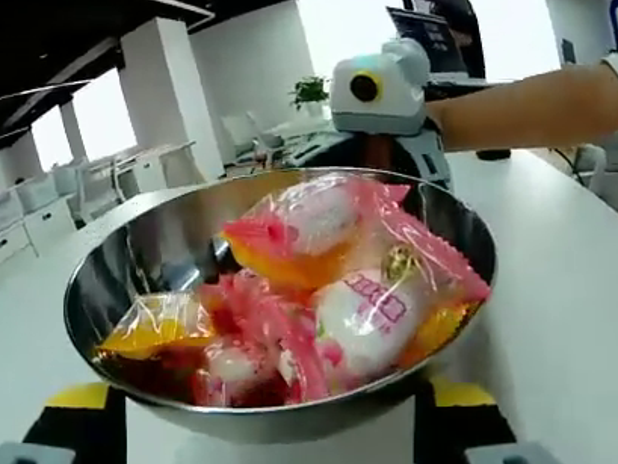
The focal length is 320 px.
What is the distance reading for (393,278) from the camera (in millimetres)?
116

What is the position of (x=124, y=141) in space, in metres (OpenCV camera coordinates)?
(-2.901, -1.465, 4.314)

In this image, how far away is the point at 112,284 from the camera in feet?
0.50

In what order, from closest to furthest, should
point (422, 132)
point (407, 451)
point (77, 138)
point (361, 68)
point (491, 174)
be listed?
point (407, 451), point (361, 68), point (422, 132), point (491, 174), point (77, 138)

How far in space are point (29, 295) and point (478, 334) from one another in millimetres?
676

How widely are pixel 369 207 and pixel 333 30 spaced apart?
4766 millimetres

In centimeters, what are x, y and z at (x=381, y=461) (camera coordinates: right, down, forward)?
(4.5, 12.8, 14.2)

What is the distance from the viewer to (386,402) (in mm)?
82

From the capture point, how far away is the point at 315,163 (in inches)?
10.40

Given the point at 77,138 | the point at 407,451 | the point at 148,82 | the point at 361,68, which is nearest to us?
the point at 407,451

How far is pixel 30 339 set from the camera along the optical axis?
0.28 meters

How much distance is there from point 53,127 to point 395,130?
6.70 metres

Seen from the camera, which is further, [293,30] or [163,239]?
[293,30]

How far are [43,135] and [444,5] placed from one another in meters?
6.90

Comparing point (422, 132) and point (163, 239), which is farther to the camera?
point (422, 132)

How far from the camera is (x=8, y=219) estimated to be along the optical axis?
1340mm

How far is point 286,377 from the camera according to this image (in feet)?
0.34

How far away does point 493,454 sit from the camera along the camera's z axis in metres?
0.06

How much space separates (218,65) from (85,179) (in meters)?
3.37

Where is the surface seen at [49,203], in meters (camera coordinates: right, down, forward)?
(-1.837, -0.207, 1.707)

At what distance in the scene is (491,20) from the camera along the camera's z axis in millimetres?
3132

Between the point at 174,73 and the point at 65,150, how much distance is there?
3.06 metres

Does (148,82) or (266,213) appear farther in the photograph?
(148,82)
